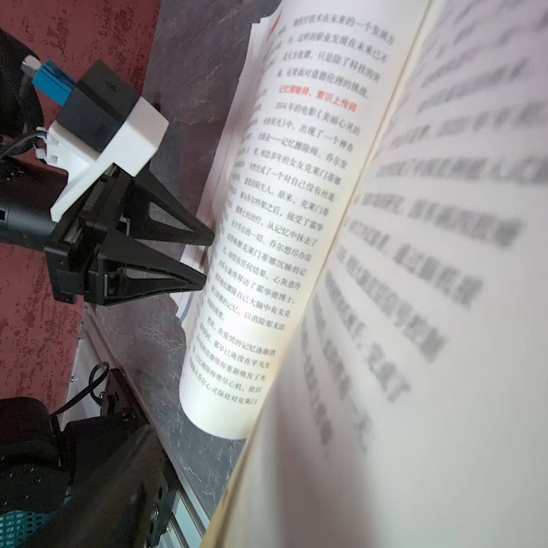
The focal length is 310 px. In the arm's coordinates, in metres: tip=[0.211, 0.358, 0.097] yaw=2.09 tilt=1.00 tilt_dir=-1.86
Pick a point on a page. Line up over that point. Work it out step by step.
Page: at (336, 48)
Where the gripper would land: (403, 404)
Gap right in the picture ≈ 0.000 m
Gap up in the picture ≈ 0.161 m
Picture right, in the arm's axes = (cos(yaw), sin(yaw)) = (cos(2.09), sin(2.09)) = (-0.496, 0.868)
Picture up, in the arm's axes = (-sin(yaw), cos(yaw)) = (-0.868, -0.496)
Move = gap right * picture right + gap up * picture up = 0.000 * (-0.496, 0.868) + 0.161 * (-0.868, -0.496) = (-0.140, -0.080) m
Target = tip + move = (0.211, 0.358) + (-0.140, -0.080) = (0.071, 0.278) m
Length of the move = sqrt((-0.140)^2 + (-0.080)^2) = 0.161 m
Lined up before moving (within 0.02 m)? 0.161 >= 0.02, so no
